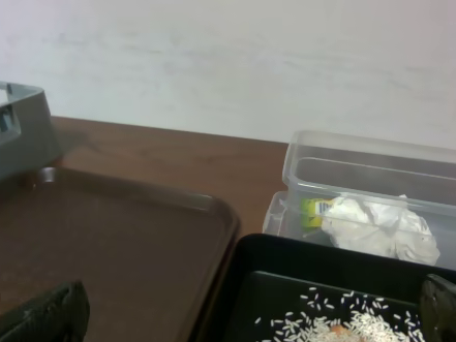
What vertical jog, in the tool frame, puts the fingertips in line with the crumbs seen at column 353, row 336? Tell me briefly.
Go 15.7cm down.
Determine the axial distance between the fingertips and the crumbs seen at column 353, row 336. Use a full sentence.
In the pointing direction, the distance still to close between the jaws and the crumbs seen at column 353, row 336 is 12.8cm.
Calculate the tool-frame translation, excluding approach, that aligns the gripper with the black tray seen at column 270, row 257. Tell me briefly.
It's 2.2cm to the right and 12.9cm down.
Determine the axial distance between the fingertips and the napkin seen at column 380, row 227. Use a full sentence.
In the pointing direction, the distance still to close between the jaws and the napkin seen at column 380, row 227 is 21.6cm.
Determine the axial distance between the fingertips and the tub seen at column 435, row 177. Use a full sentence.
In the pointing direction, the distance still to close between the jaws and the tub seen at column 435, row 177 is 28.3cm.
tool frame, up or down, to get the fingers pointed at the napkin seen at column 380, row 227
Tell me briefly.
Move down.
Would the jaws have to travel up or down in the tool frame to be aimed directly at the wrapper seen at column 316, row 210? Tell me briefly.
Go down.
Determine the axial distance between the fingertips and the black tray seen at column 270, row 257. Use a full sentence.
In the pointing direction, the distance still to close between the jaws and the black tray seen at column 270, row 257 is 19.6cm.
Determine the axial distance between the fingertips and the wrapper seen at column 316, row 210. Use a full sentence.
In the pointing direction, the distance still to close between the jaws and the wrapper seen at column 316, row 210 is 25.5cm.
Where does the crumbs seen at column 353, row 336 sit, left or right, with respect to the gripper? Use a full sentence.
Relative to the end effector, the crumbs seen at column 353, row 336 falls on the right.
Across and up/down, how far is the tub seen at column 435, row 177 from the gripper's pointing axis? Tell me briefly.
The gripper should go 21.7cm to the right and 8.1cm down.
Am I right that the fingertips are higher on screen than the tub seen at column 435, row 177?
No.
